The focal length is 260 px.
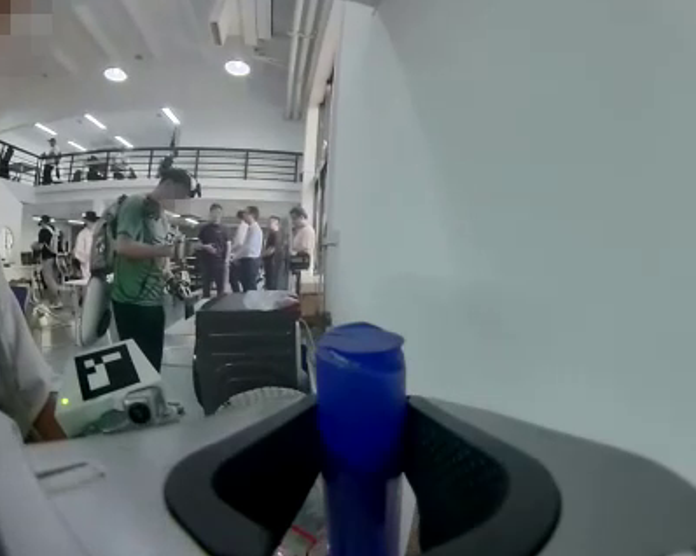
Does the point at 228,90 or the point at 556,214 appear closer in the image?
the point at 556,214

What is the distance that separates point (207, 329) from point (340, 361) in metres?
1.254

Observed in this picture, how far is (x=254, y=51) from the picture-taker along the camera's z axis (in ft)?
12.357

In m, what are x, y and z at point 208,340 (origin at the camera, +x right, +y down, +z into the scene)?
(-0.645, 0.287, 1.149)

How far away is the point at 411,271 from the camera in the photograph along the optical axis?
0.739 m

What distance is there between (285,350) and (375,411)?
4.115 feet

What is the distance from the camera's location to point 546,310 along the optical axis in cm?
32.8

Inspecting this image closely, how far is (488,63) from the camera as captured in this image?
1.300 ft

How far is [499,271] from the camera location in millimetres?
419

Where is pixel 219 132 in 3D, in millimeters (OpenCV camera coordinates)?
(-2632, -2919, 4701)

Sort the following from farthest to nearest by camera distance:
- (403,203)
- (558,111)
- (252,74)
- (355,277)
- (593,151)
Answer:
(252,74) > (355,277) > (403,203) > (558,111) > (593,151)

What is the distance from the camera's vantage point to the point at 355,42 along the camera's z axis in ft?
4.554

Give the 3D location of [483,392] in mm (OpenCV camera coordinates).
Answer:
(254, 220, 443)

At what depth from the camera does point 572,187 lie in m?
0.280

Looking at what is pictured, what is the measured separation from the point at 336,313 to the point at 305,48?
4.344 m

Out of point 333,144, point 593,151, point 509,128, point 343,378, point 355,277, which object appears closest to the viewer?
point 343,378

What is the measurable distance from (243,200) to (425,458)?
5736 millimetres

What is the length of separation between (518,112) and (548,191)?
0.516ft

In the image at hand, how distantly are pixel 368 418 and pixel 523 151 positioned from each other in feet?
1.521

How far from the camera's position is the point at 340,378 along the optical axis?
0.280 feet

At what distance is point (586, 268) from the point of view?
0.268 meters

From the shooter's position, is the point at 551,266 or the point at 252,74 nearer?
the point at 551,266

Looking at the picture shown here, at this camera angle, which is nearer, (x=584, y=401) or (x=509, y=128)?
(x=584, y=401)
